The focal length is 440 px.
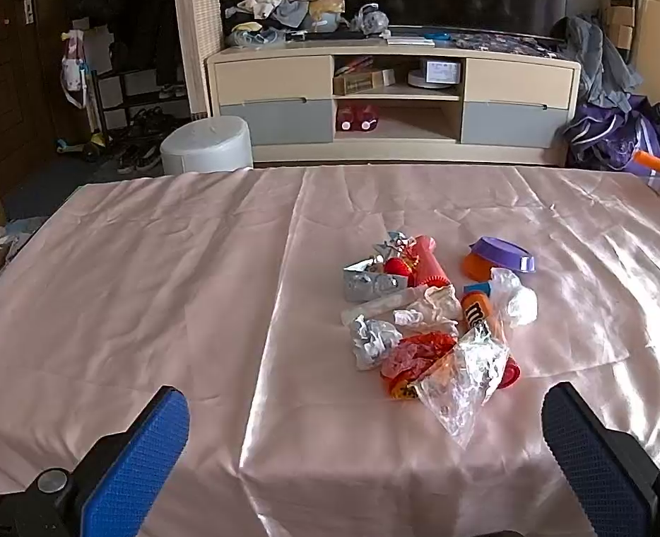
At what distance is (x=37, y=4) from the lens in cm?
164.8

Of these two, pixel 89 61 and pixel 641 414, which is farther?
pixel 89 61

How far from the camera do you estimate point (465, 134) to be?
5.285ft

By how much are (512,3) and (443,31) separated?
0.380m

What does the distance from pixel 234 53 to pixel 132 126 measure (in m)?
0.788

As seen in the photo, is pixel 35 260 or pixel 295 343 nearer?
pixel 295 343

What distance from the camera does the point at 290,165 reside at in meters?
1.747

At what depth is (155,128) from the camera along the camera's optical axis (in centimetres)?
194.3

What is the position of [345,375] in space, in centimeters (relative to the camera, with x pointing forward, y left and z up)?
(34.9, -1.2, -8.7)

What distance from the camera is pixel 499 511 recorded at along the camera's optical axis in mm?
313

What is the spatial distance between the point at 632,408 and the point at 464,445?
15.3 cm

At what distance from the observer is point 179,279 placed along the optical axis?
18.30 inches

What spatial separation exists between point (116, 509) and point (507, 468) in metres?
0.280

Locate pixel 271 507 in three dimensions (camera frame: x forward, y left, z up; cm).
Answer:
(30.0, 4.9, -18.4)

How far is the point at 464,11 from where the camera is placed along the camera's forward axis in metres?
1.646

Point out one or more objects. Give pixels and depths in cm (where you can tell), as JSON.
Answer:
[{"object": "clear wrapper", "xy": [463, 383]}, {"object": "red cylinder", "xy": [427, 262], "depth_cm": 42.1}, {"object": "trash", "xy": [431, 326], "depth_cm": 36.6}, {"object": "tabletop", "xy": [119, 306], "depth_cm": 43.1}, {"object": "low cabinet", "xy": [396, 100], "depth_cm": 176.5}, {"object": "red cap", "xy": [509, 373], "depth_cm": 31.6}]

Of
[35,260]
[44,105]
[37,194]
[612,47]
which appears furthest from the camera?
[44,105]

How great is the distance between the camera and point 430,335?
33.6cm
